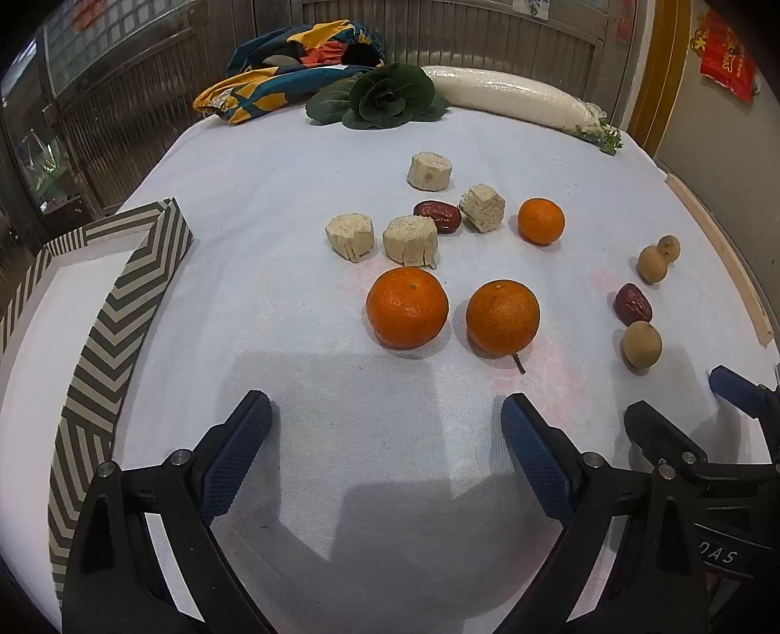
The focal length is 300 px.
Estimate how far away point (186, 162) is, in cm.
27.1
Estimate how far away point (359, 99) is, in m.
0.26
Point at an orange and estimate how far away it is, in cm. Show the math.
Location: (407, 307)
Opposite edges: (389, 271), (425, 343)
Size in the image = sqrt((425 - 389)**2 + (343 - 271)**2) = 80 px
Actual size ~ 3.2 cm
Distance = focal length * actual size / size in the image = 300 * 3.2 / 80 = 12.0 cm
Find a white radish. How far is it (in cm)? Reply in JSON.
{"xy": [499, 93], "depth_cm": 30.6}
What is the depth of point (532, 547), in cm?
8.1
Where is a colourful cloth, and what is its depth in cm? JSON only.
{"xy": [256, 89], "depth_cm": 30.6}
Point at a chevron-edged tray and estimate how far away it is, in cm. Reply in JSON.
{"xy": [152, 276], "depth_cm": 13.6}
